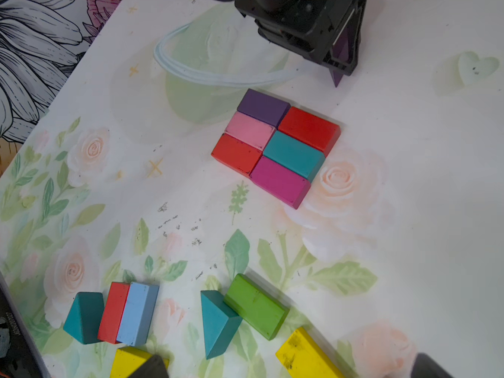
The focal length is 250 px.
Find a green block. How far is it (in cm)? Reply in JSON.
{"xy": [255, 306], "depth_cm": 23.3}
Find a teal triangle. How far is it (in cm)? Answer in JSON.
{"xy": [220, 318], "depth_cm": 22.4}
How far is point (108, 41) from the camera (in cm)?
44.0
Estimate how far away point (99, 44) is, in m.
0.45
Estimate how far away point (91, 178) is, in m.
0.37
